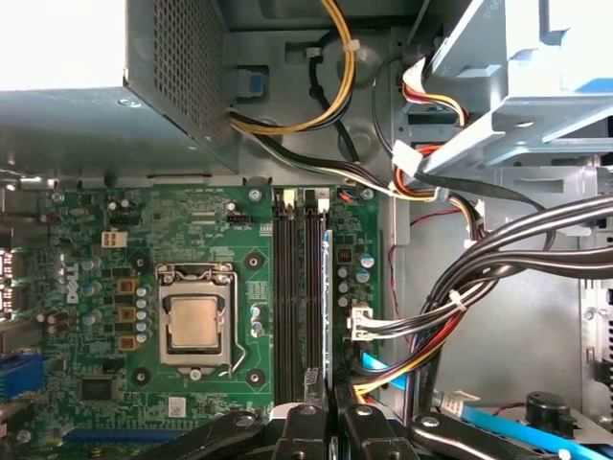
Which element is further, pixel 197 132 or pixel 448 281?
pixel 448 281

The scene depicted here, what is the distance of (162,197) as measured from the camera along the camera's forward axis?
0.823 ft

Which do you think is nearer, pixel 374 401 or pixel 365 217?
pixel 374 401

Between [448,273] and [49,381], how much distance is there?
0.26m

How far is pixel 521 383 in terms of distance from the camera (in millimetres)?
261

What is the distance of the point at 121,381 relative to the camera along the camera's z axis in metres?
0.25

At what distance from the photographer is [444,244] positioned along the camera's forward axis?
26.1 cm

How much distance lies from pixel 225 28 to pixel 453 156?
0.532 ft

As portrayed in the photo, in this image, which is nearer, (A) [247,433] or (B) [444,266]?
(A) [247,433]

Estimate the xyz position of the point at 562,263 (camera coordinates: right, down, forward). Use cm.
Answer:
(10.6, 1.1, 15.4)

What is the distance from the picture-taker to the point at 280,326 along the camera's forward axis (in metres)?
0.24

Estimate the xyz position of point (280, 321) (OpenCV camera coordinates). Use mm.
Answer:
(-16, 55, 241)

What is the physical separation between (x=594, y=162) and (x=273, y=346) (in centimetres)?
24.4

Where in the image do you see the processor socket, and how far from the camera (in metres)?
(196, 322), 0.243 metres

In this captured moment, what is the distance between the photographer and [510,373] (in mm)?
261

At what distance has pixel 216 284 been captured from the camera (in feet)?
0.81

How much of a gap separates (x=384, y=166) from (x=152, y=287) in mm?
174

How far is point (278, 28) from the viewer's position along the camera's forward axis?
0.855ft
